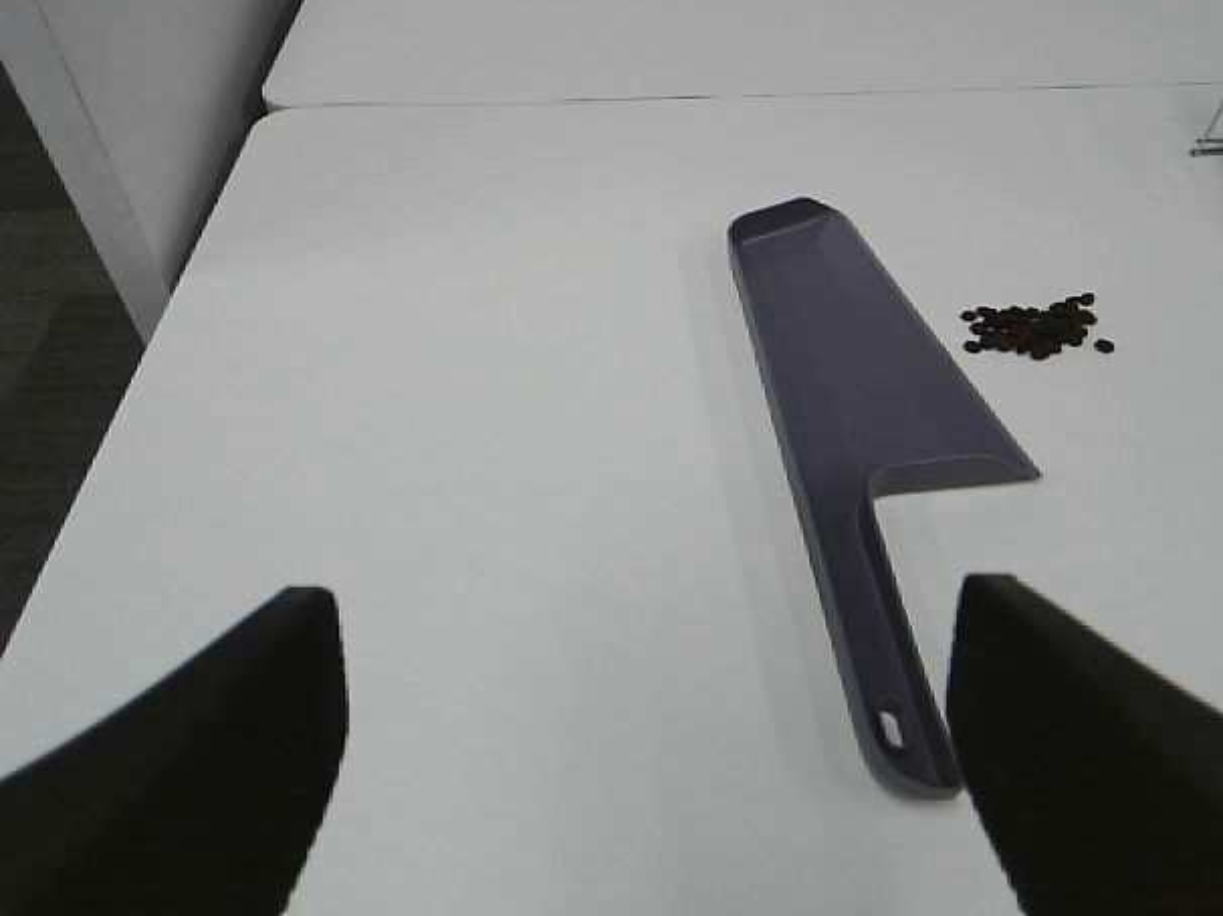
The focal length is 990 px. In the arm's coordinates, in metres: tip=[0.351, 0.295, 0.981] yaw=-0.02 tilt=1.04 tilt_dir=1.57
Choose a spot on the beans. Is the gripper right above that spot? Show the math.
Beans: pixel (1034, 325)
Going straight down, the gripper lands: below the image
Error right in the image ~ 0.198 m
Error up in the image ~ 0.289 m
Image right, in the arm's axes = (cos(yaw), sin(yaw)) = (cos(-0.02), sin(-0.02)) = (1.000, -0.020)
Image up, in the arm's axes = (-sin(yaw), cos(yaw)) = (0.020, 1.000)
Move = error right * image right + error up * image up = 0.198 * (1.000, -0.020) + 0.289 * (0.020, 1.000) = (0.204, 0.285) m
Goal = tip + move = (0.351, 0.295) + (0.204, 0.285) = (0.555, 0.580) m
Distance to move = sqrt(0.204**2 + 0.285**2) = 0.350 m
Lined up (within 0.02 m)? 0.350 >= 0.02, so no
